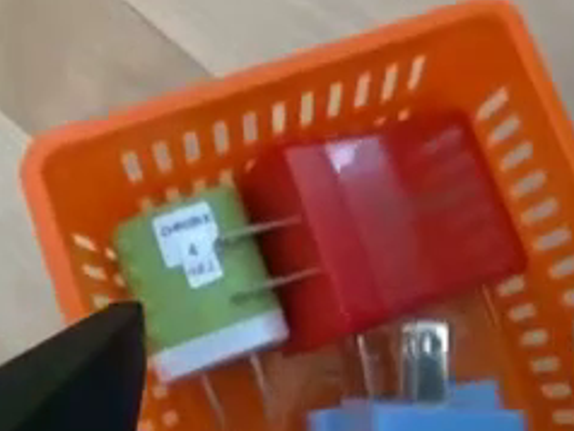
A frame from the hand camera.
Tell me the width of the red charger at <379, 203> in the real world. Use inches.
Approximately 1.7 in
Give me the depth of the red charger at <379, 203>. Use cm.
Approximately 17.9 cm
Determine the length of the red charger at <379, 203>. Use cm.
Approximately 6.0 cm
